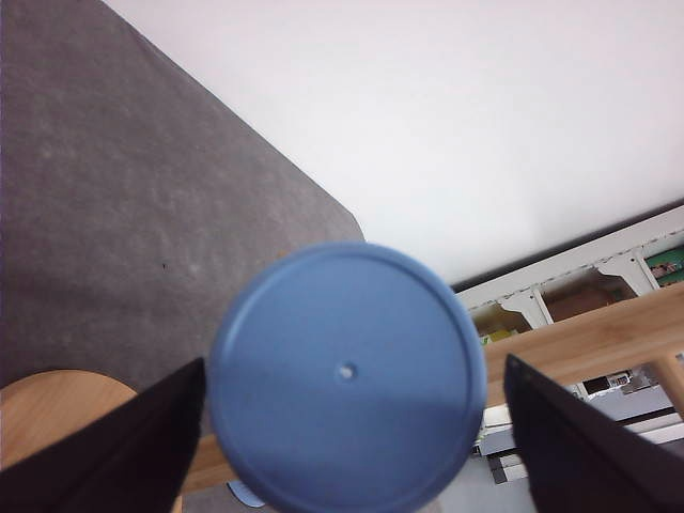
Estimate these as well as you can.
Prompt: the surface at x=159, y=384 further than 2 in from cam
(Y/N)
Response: Y.

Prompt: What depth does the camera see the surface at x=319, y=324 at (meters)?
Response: About 0.11 m.

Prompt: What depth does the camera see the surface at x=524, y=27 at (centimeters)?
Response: About 67 cm.

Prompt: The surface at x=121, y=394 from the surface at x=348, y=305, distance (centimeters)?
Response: About 28 cm.

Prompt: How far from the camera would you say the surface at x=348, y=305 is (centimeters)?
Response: About 11 cm.

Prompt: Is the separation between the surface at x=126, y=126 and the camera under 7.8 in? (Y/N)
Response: N.

